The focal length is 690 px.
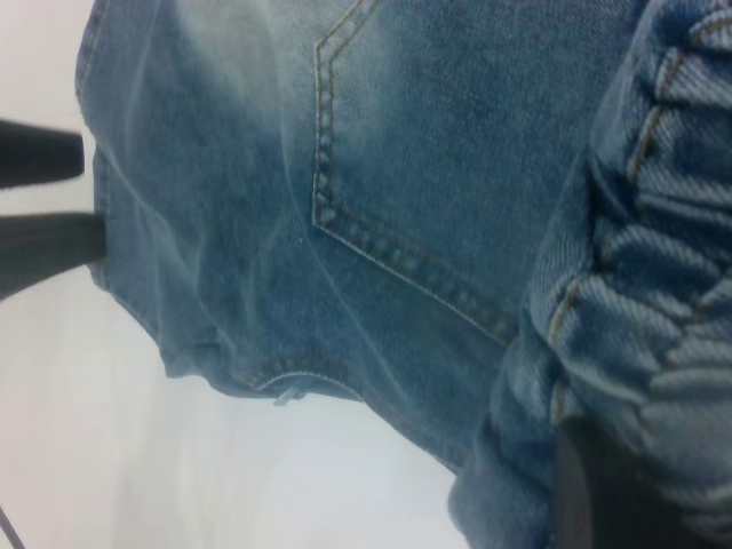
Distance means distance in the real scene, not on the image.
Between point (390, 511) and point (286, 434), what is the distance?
0.075m

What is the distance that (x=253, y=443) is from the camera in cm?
37.7

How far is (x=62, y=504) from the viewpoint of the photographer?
2.071 ft

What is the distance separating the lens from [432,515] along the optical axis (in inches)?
11.15

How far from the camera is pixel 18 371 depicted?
0.670 m

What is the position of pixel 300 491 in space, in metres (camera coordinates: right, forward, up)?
(-0.030, 0.348, -0.105)

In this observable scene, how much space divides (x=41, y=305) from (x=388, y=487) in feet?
1.374

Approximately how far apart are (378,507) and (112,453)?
0.984 ft

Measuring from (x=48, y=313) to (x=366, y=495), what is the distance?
0.392m

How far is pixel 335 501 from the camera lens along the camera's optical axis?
0.329 metres

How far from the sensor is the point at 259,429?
0.371 meters

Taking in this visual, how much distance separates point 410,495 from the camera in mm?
292

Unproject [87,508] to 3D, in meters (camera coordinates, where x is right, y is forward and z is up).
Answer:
(-0.228, 0.586, -0.190)

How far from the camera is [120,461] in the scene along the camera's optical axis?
1.717 feet

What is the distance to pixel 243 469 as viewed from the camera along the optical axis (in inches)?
15.31

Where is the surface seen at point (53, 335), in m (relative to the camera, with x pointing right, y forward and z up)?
(-0.258, 0.590, -0.046)
